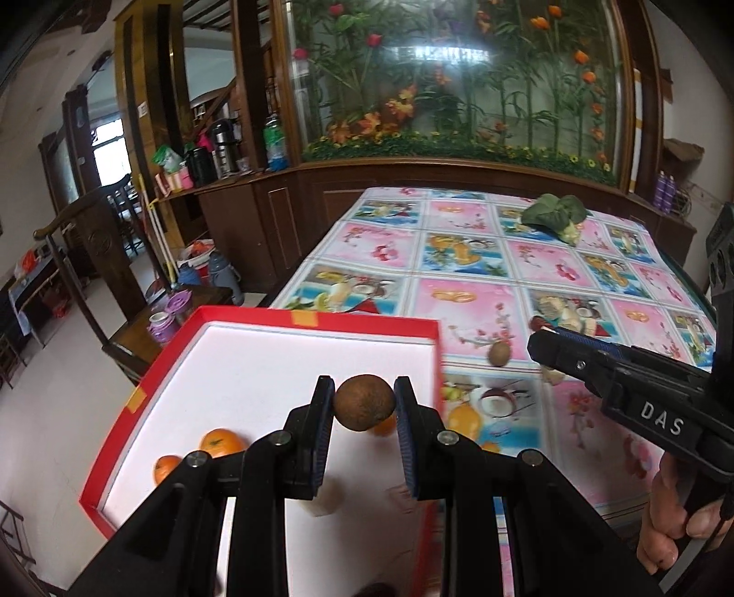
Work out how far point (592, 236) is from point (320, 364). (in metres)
0.610 metres.
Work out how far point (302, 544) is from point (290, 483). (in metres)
0.120 metres.
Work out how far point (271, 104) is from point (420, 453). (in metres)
1.785 metres.
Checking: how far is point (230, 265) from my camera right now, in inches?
60.9 inches.
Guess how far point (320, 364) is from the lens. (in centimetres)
24.8 centimetres.
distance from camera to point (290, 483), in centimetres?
6.2 centimetres.
